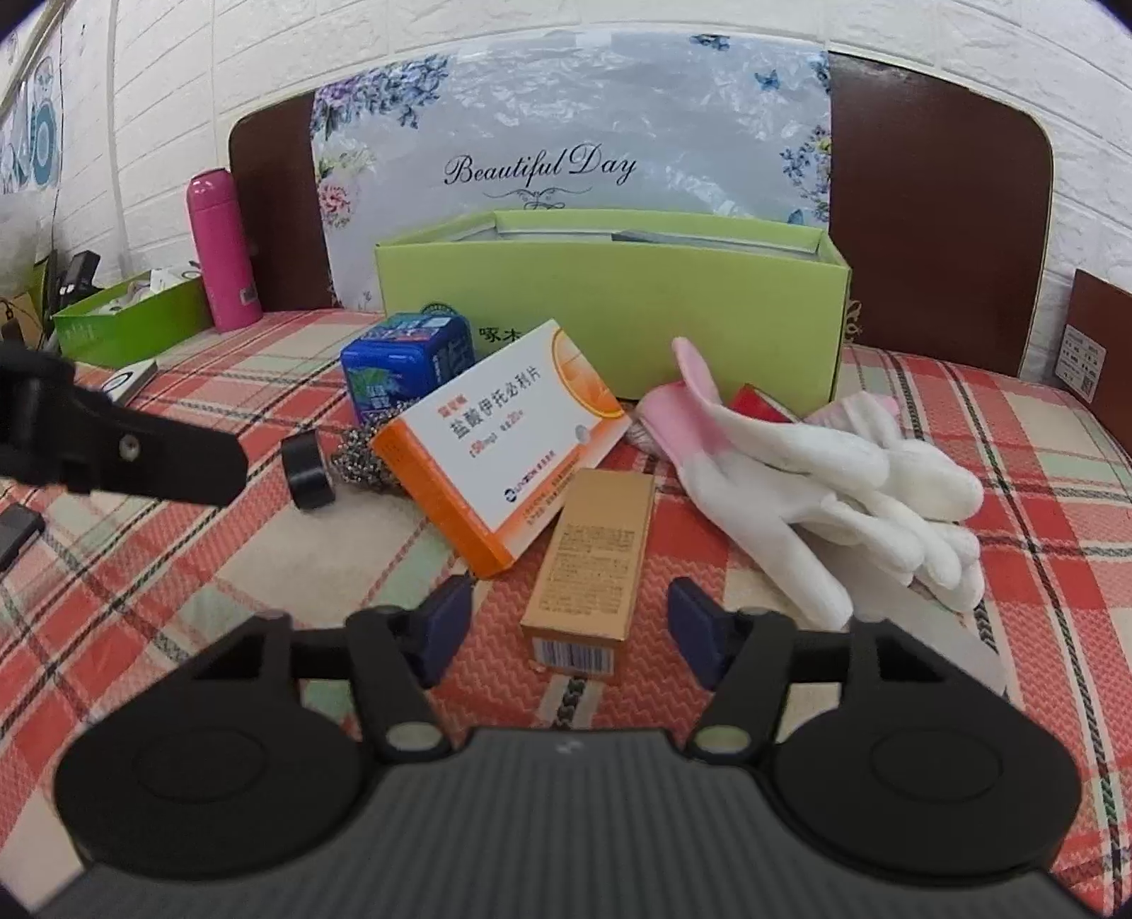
Q1. I'm curious how wide the small tan carton at (593, 558) is.
A1. 3.1 cm

Q2. How far from the camera would you say the small tan carton at (593, 558) is?
A2. 16.6 cm

Q3. Which is farther out, the orange-and-white medicine box at (504, 452) or the open light-green box at (609, 310)?
A3. the open light-green box

